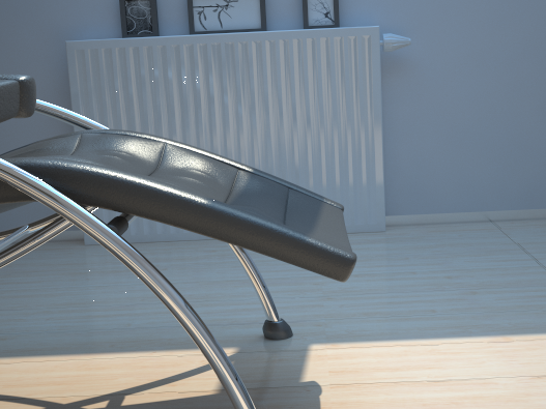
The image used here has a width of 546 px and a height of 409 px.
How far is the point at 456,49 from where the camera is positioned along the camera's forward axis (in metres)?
3.63

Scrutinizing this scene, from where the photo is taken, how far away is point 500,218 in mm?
3729

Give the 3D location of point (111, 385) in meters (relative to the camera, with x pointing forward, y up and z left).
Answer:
(2.04, -0.40, 0.36)

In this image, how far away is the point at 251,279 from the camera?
230 cm

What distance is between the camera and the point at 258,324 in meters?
2.45

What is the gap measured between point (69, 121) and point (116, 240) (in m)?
0.82

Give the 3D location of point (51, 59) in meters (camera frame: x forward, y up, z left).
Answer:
(3.69, 0.57, 0.88)

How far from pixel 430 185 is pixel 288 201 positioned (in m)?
1.78

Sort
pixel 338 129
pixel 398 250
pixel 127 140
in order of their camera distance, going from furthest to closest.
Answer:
pixel 338 129, pixel 398 250, pixel 127 140

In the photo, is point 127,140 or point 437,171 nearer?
point 127,140

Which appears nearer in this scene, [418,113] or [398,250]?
[398,250]

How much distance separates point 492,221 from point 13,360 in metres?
2.15

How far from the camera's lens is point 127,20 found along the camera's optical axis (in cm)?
361

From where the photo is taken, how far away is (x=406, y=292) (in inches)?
106

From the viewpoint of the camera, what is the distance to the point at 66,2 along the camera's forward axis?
144 inches

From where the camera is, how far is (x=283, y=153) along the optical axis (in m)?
3.59

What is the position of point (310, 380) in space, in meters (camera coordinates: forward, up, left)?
(2.00, -0.39, -0.08)

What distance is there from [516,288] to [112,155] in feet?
4.36

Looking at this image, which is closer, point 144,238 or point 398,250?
point 398,250

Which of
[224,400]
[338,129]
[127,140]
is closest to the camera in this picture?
[224,400]

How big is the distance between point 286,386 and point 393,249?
1408 mm

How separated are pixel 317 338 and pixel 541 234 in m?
1.44

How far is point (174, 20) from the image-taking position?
3.65 meters
